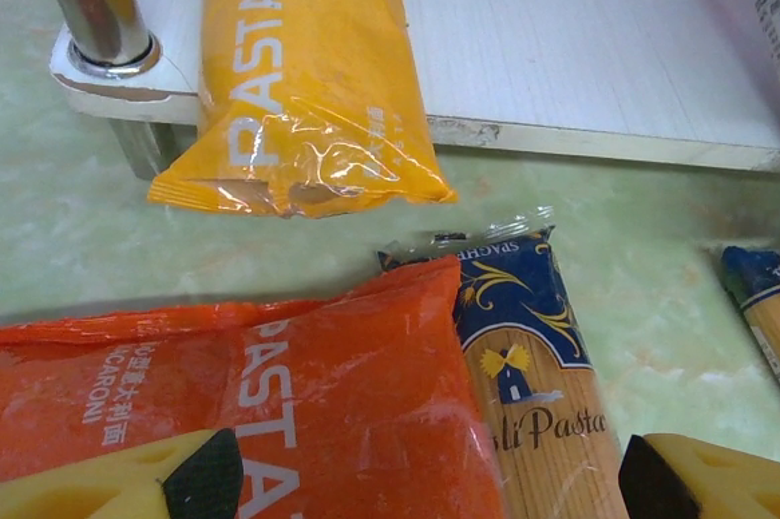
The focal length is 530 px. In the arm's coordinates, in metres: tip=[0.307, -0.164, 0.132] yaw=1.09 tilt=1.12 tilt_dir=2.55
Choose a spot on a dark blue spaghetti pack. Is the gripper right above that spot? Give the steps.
Dark blue spaghetti pack: at (549, 436)
Going straight down, the gripper lands at: (388, 487)
Offset right in the image: about 0.060 m
Offset up in the image: about 0.025 m
Image right, in the arm's axes = (cos(yaw), sin(yaw)) = (cos(1.09), sin(1.09)) = (0.462, 0.887)
Image up, in the arm's axes = (-sin(yaw), cos(yaw)) = (-0.887, 0.462)
Move = offset right * image right + offset up * image up = 0.060 * (0.462, 0.887) + 0.025 * (-0.887, 0.462) = (0.006, 0.065) m
Target = tip + move = (0.307, -0.164) + (0.006, 0.065) = (0.313, -0.099) m
Distance to move = sqrt(0.006^2 + 0.065^2) = 0.065 m
Lined up (within 0.02 m)? 0.065 >= 0.02, so no
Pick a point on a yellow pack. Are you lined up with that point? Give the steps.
Yellow pack: at (301, 75)
Going straight down, the gripper lands at: (388, 487)
Offset right in the image: about -0.039 m
Offset up in the image: about 0.108 m
Image right, in the arm's axes = (cos(yaw), sin(yaw)) = (cos(1.09), sin(1.09)) = (0.462, 0.887)
Image up, in the arm's axes = (-sin(yaw), cos(yaw)) = (-0.887, 0.462)
Move = offset right * image right + offset up * image up = -0.039 * (0.462, 0.887) + 0.108 * (-0.887, 0.462) = (-0.114, 0.015) m
Target = tip + move = (0.307, -0.164) + (-0.114, 0.015) = (0.193, -0.149) m
Distance to move = sqrt((-0.114)^2 + 0.015^2) = 0.115 m
Lined up (within 0.02 m)? 0.115 >= 0.02, so no
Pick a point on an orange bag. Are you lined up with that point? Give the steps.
Orange bag: at (308, 397)
Going straight down, the gripper lands at: (388, 487)
Offset right in the image: about -0.024 m
Offset up in the image: about 0.022 m
Image right, in the arm's axes = (cos(yaw), sin(yaw)) = (cos(1.09), sin(1.09)) = (0.462, 0.887)
Image up, in the arm's axes = (-sin(yaw), cos(yaw)) = (-0.887, 0.462)
Move = offset right * image right + offset up * image up = -0.024 * (0.462, 0.887) + 0.022 * (-0.887, 0.462) = (-0.031, -0.011) m
Target = tip + move = (0.307, -0.164) + (-0.031, -0.011) = (0.276, -0.175) m
Distance to move = sqrt((-0.031)^2 + (-0.011)^2) = 0.033 m
Lined up (within 0.02 m)? 0.033 >= 0.02, so no
